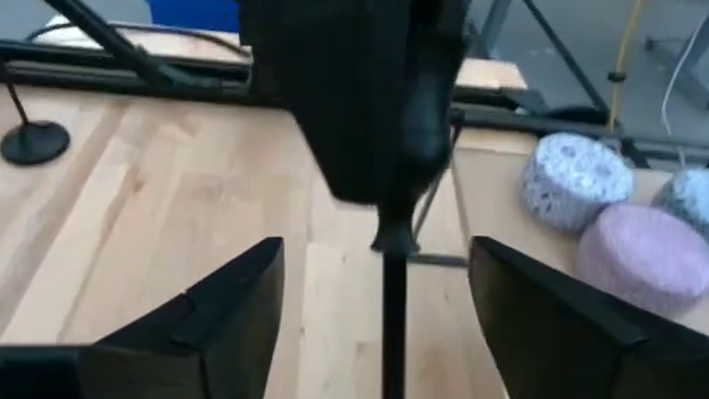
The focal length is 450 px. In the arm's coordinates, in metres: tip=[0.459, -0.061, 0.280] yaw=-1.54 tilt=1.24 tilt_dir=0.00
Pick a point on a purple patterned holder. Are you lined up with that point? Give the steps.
Purple patterned holder: at (645, 258)
Spot straight below the gripper: (376, 254)
Offset right in the image ≈ 0.160 m
Offset up in the image ≈ 0.079 m
Image right, in the arm's axes = (cos(yaw), sin(yaw)) = (cos(-1.54), sin(-1.54)) = (0.031, -1.000)
Image up, in the arm's axes = (-sin(yaw), cos(yaw)) = (1.000, 0.031)
Move = offset right × image right + offset up × image up = 0.160 × (0.031, -1.000) + 0.079 × (1.000, 0.031) = (0.084, -0.158) m
New position = tip + move = (0.459, -0.061) + (0.084, -0.158) = (0.543, -0.219) m
Distance to move = √(0.084² + (-0.158)²) = 0.179 m
Lined up (within 0.02 m)? 0.179 ≥ 0.02, so no
